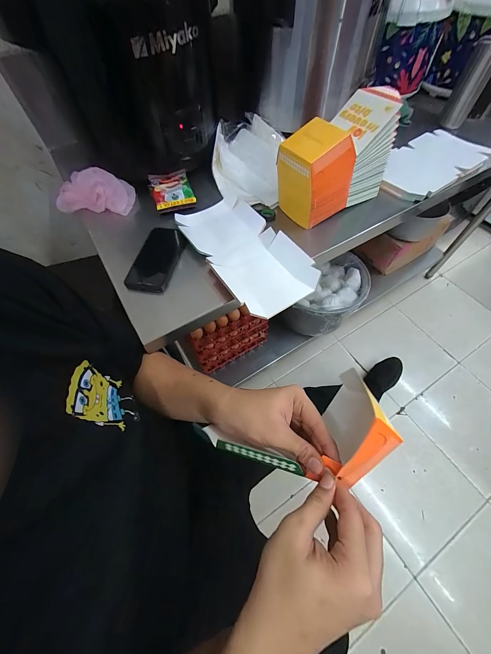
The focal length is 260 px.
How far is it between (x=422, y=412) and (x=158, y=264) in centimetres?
120.6

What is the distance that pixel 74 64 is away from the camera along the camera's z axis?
1.643 ft

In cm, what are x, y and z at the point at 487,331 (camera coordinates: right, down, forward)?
(113.6, 2.1, 122.0)

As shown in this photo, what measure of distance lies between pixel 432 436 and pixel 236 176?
1.22 meters

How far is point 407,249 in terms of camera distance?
1166mm

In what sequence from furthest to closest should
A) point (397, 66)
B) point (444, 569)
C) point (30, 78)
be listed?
point (444, 569) > point (397, 66) > point (30, 78)

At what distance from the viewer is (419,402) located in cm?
113.5

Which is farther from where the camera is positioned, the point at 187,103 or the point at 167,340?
the point at 187,103

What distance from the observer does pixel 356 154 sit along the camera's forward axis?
1.595 feet

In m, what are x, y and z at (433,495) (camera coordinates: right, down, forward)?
(0.691, 0.620, 0.957)

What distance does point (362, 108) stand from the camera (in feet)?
1.62

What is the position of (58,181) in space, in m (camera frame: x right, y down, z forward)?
(-0.601, -0.467, 0.836)

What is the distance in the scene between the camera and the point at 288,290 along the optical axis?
0.48m

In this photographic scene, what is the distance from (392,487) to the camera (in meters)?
0.97

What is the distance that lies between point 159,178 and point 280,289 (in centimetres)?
41.5

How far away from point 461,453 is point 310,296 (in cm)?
86.8

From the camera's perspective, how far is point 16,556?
0.970 ft

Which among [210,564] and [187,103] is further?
[187,103]

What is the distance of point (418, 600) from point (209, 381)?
3.601 feet

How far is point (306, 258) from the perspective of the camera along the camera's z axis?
0.50 meters

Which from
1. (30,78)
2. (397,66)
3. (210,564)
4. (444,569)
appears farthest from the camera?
(444,569)

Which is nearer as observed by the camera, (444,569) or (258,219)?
(258,219)

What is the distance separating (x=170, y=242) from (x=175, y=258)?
0.147 ft
